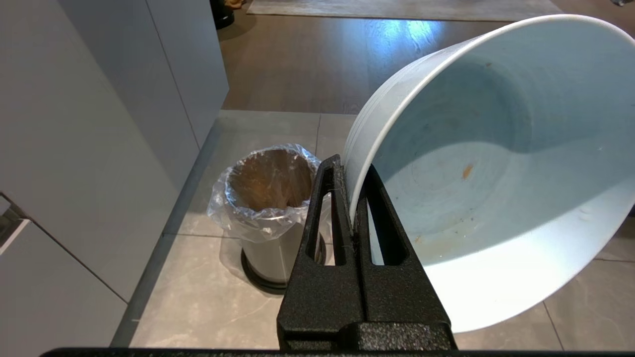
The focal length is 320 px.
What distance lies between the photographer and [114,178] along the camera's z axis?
2.020ft

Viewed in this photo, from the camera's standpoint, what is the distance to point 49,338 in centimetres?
49.2

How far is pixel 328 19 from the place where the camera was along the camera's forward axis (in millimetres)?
1902

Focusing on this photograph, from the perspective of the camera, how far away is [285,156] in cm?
72.5

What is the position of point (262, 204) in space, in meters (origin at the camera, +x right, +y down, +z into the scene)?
(-0.130, 0.050, 0.766)

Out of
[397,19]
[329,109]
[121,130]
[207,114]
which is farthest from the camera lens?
[397,19]

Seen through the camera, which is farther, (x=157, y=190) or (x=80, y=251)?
(x=157, y=190)

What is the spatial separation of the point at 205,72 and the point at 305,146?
1.325 feet

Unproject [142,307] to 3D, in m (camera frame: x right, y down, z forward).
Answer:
(-0.426, 0.301, 0.779)

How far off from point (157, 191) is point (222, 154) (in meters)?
0.37

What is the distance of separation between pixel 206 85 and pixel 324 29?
104.3cm

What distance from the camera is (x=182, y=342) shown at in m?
0.72

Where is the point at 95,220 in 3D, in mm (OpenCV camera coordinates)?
(-398, 68, 575)

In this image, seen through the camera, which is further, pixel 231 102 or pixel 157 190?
pixel 231 102

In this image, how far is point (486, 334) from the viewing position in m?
0.74

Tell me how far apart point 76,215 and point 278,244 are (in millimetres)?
353

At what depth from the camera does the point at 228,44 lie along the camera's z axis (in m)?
1.67

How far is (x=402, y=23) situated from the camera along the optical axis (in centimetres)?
187.3

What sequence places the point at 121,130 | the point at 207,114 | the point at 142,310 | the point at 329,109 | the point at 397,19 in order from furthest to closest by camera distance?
1. the point at 397,19
2. the point at 329,109
3. the point at 207,114
4. the point at 142,310
5. the point at 121,130

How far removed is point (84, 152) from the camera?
0.54 meters

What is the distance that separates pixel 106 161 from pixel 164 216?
0.25 meters

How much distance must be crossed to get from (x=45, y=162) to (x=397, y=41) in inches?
65.41
